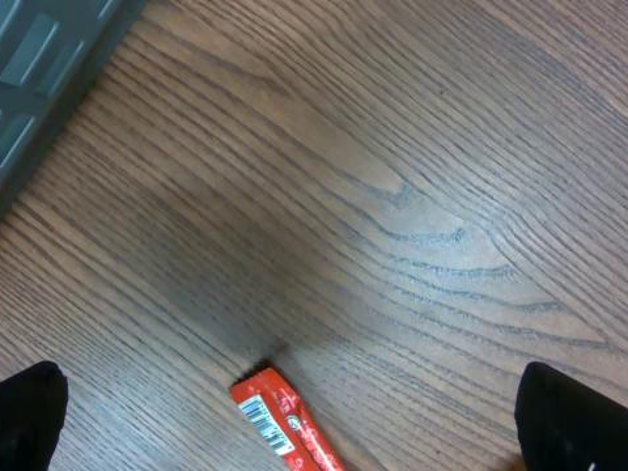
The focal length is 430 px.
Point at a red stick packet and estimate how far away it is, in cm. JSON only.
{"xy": [267, 399], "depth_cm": 21.7}
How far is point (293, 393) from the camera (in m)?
0.219
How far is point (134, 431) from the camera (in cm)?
23.3
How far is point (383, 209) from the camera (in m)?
0.218
